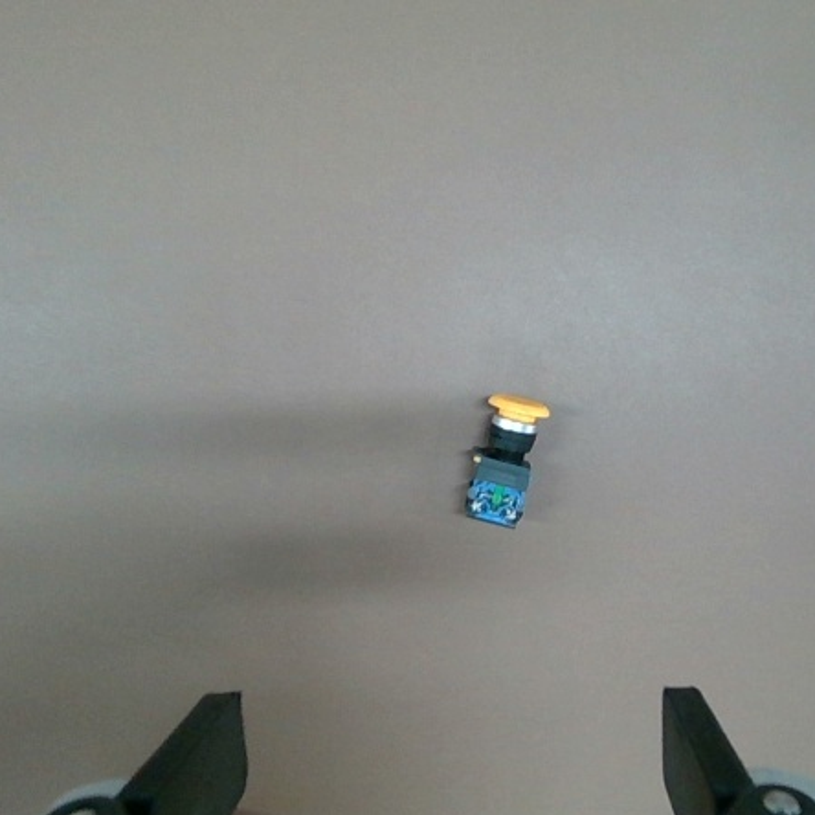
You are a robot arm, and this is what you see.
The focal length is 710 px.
1. At which pixel can you see the button, and how far away, in cm?
(511, 448), 43.6 cm
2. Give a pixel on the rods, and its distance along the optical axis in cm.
Not in frame
